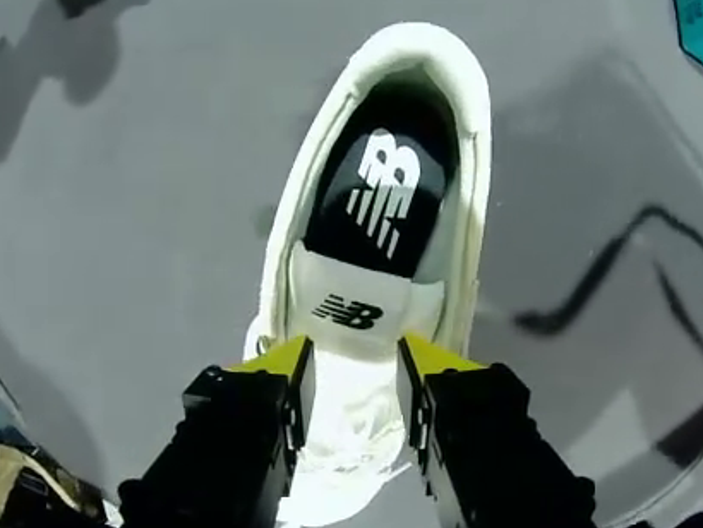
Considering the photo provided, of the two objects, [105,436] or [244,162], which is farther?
[105,436]

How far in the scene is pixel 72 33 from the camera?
217 mm

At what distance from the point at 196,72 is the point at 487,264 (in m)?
0.237

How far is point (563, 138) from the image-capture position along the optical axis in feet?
0.653

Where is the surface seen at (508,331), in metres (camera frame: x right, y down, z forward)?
(0.102, 0.047, 0.221)

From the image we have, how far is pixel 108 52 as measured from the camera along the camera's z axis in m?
0.217

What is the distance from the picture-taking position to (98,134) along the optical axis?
22.7 cm

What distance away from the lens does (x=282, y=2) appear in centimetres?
20.1

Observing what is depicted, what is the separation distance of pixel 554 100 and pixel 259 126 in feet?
0.645

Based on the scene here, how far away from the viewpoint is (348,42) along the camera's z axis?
202 mm

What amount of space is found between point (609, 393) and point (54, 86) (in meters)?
0.552

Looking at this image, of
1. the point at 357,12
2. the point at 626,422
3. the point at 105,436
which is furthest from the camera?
the point at 105,436

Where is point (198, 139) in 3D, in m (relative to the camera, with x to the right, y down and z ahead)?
(-0.105, -0.081, 0.221)

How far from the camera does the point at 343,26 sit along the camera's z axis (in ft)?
0.659

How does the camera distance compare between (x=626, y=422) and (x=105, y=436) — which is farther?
(x=105, y=436)

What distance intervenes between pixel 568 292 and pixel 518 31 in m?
0.181

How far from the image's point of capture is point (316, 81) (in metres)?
0.208
